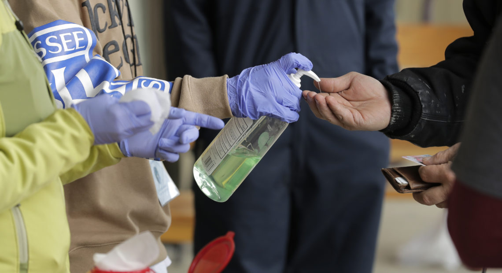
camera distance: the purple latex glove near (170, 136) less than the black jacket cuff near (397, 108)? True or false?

true

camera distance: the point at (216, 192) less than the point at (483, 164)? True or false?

false

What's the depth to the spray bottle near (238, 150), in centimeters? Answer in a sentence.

The depth is 107.5 centimetres.

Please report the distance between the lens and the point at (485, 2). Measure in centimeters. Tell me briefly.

107.8 centimetres from the camera.

